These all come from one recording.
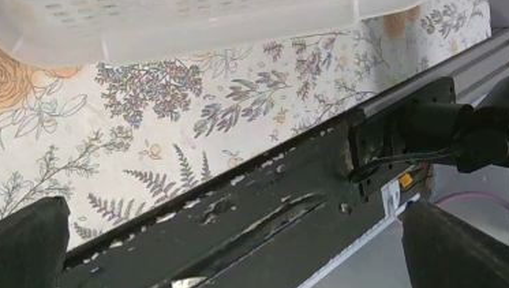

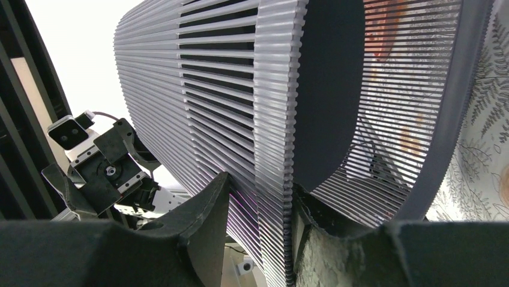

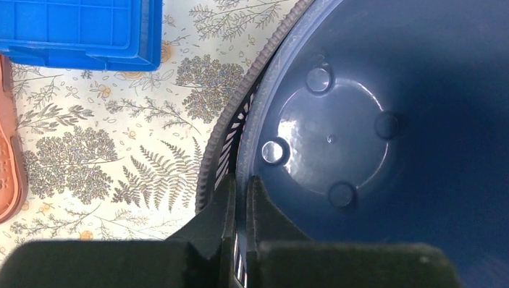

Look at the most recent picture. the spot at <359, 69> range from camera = 27.2cm
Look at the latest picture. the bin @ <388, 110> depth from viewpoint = 28.9cm
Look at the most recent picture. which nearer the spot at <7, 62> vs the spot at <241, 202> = the spot at <241, 202>
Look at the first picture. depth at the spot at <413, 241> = 14.2cm
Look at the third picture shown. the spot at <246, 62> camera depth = 41.4cm
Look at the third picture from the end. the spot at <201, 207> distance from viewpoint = 43.1cm
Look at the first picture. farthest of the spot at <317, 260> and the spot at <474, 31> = the spot at <474, 31>
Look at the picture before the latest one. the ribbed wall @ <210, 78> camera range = 13.3cm
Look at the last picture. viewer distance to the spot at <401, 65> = 26.2cm
